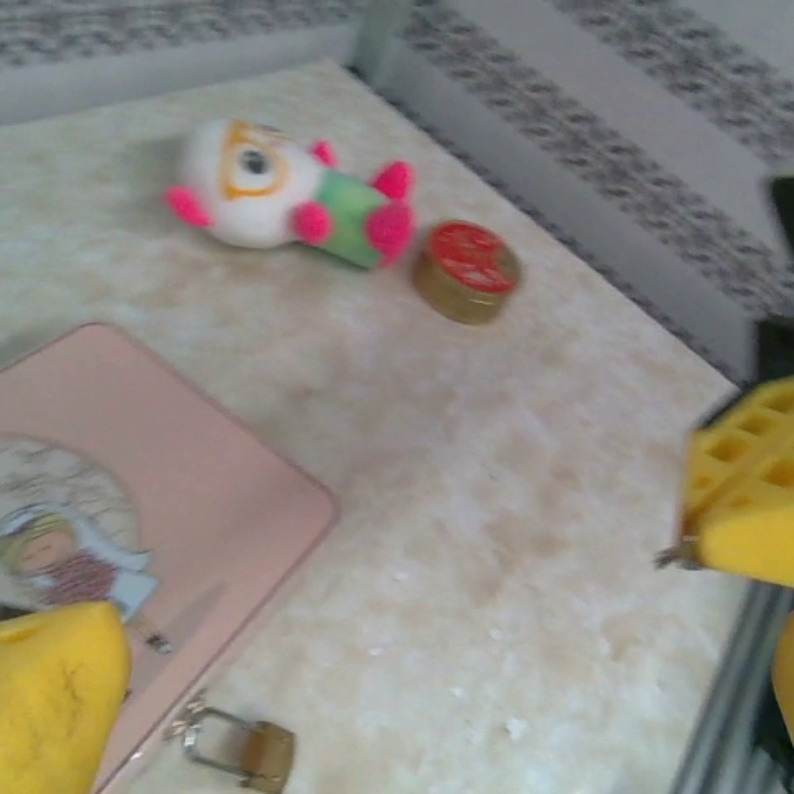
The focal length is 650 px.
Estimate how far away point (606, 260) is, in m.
0.794
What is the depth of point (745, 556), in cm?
17.7
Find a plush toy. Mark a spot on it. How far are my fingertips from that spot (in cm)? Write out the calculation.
Where the fingertips would meet: at (451, 639), depth ≈ 9.4 cm
Plush toy: at (255, 189), depth ≈ 49.1 cm
Forward = object depth − fingertip depth = 49.1 − 9.4 = 39.7 cm
Right of the fingertips ≈ -14.5 cm
Down from the fingertips ≈ -19.5 cm
Distance = √(forward² + right² + down²) = √(39.7² + (-14.5)² + (-19.5)²) = 46.5 cm
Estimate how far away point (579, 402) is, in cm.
58.9
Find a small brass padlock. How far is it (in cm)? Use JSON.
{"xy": [267, 760], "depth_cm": 31.6}
